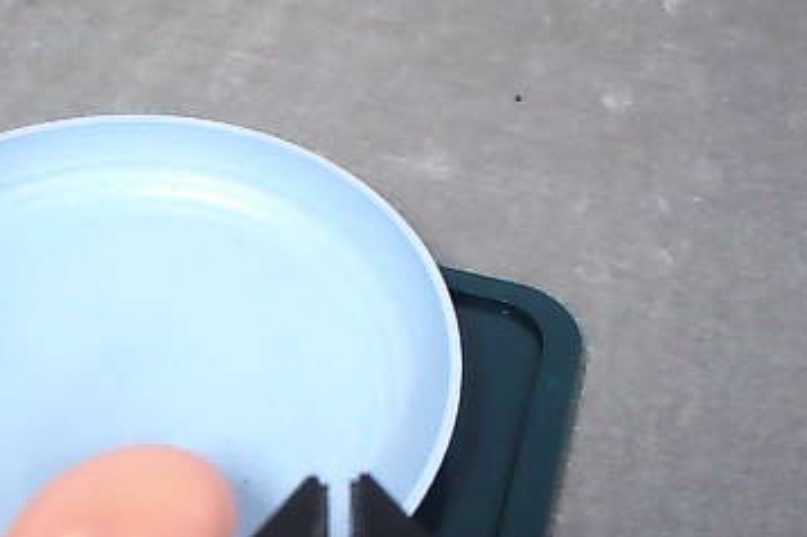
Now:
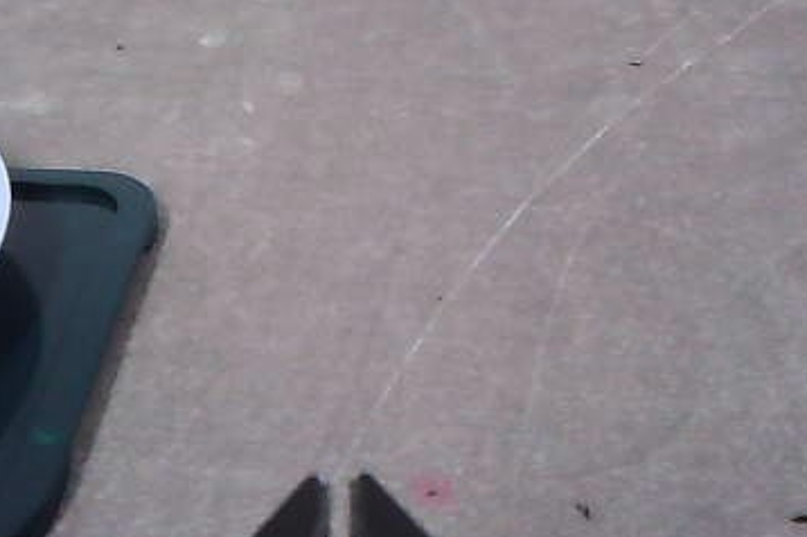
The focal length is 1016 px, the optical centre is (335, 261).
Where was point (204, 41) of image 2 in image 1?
[608, 102]
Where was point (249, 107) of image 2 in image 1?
[663, 204]
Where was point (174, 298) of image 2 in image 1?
[602, 465]
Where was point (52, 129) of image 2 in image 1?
[458, 205]
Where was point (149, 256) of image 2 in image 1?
[572, 402]
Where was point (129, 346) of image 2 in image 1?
[559, 521]
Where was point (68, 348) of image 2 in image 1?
[506, 523]
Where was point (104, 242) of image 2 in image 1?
[534, 387]
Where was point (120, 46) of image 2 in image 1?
[519, 96]
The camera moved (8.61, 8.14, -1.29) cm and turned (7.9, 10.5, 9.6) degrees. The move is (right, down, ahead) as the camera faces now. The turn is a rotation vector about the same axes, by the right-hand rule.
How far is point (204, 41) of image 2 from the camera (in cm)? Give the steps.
In image 1: (608, 102)
Lens distortion: small
Without the rotation = (608, 102) rotated by (-7.9, -10.5, -9.6) degrees = (397, 220)
Disparity in x = 397 - 204 = 193 px
Pixels from centre = 397 - 335 = 62 px
Depth = (focal length · move right - pixels from centre · move ahead) / disparity = (1016 · 8.61 - 62 · (-1.29)) / 193 = (8747.76 - (-79.98)) / 193 = 8827.74 / 193 = 45.7 cm
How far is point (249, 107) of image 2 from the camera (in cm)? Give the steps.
In image 1: (663, 204)
Lens distortion: small
Without the rotation = (663, 204) rotated by (-7.9, -10.5, -9.6) degrees = (465, 307)
Disparity in x = 465 - 249 = 216 px
Pixels from centre = 465 - 335 = 130 px
Depth = (focal length · move right - pixels from centre · move ahead) / disparity = (1016 · 8.61 - 130 · (-1.29)) / 216 = (8747.76 - (-167.7)) / 216 = 8915.46 / 216 = 41.3 cm
